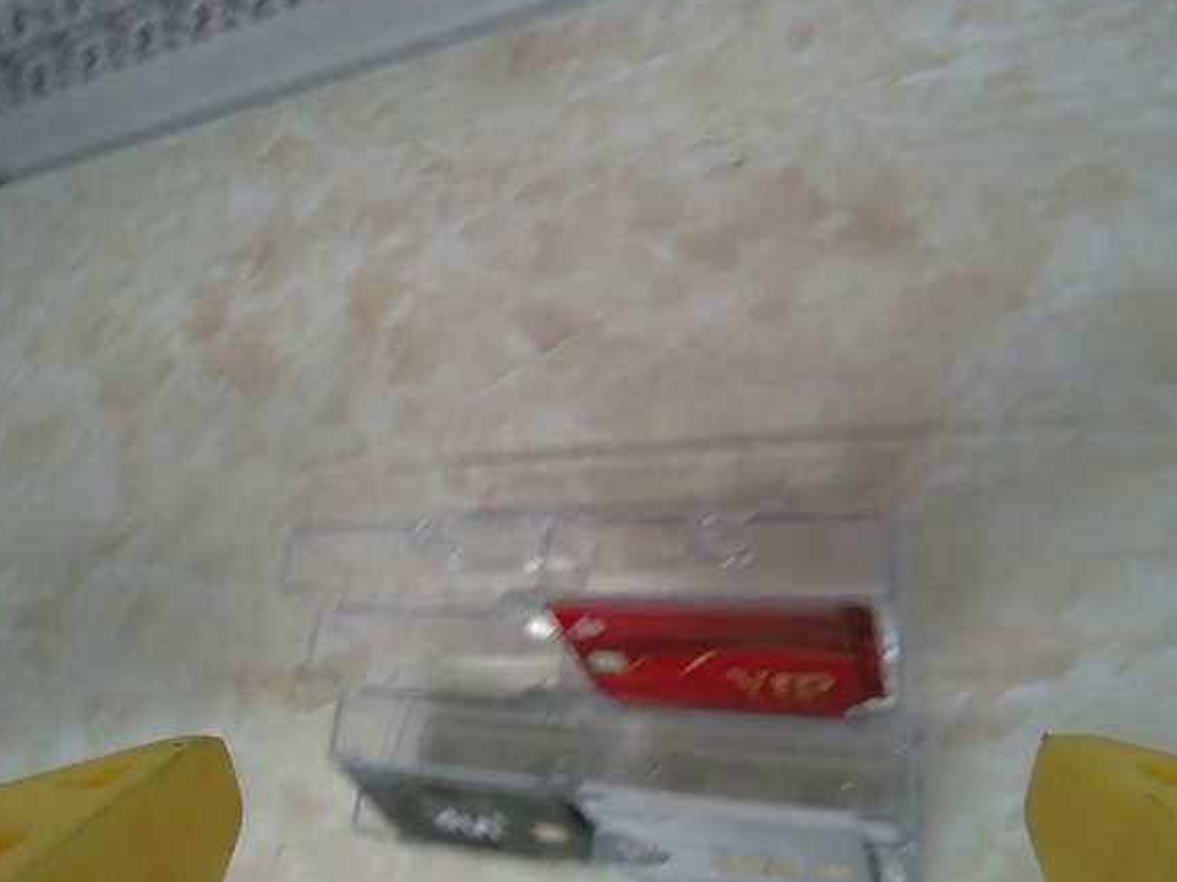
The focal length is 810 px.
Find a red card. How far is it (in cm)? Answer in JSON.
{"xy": [680, 655], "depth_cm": 23.2}
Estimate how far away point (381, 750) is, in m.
0.342
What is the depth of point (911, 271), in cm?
34.5
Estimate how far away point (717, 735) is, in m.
0.294
